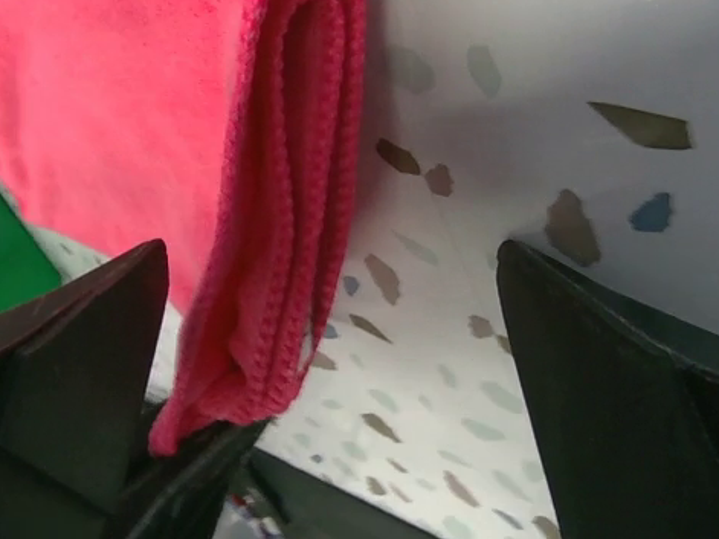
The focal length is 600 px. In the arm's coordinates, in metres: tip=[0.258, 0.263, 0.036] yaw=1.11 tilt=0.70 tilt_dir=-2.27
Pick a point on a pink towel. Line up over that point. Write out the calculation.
Pink towel: pixel (154, 49)
Spot straight below the gripper: (333, 257)
Gap right in the picture ≈ -0.072 m
Gap up in the picture ≈ 0.029 m
Picture right, in the arm's axes = (cos(yaw), sin(yaw)) = (cos(1.11), sin(1.11)) = (0.445, 0.896)
Picture up, in the arm's axes = (-sin(yaw), cos(yaw)) = (-0.896, 0.445)
Move = gap right × picture right + gap up × picture up = -0.072 × (0.445, 0.896) + 0.029 × (-0.896, 0.445) = (-0.058, -0.052) m
Target = tip + move = (0.258, 0.263) + (-0.058, -0.052) = (0.200, 0.211) m
Distance to move = √((-0.058)² + (-0.052)²) = 0.078 m
Lined up already (within 0.02 m)? 0.078 ≥ 0.02, so no
